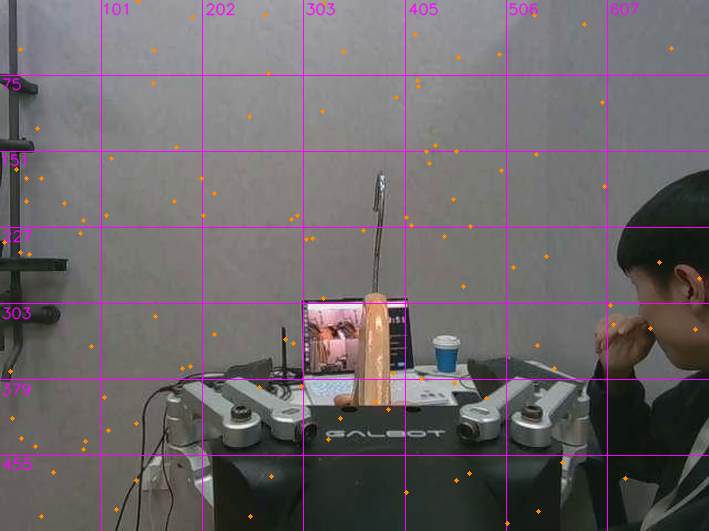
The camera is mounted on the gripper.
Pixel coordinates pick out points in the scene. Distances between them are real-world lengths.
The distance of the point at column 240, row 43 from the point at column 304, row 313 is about ninety-six centimetres.
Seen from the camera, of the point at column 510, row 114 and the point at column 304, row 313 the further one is the point at column 510, row 114.
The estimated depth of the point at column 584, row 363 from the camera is one hundred forty-seven centimetres.
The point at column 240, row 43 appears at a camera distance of one hundred forty-eight centimetres.
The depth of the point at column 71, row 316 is one hundred forty-two centimetres.
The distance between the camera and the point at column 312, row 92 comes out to one hundred fifty-three centimetres.
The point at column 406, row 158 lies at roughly one hundred fifty-nine centimetres from the camera.
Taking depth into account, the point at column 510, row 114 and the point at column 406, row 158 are forty-five centimetres apart.
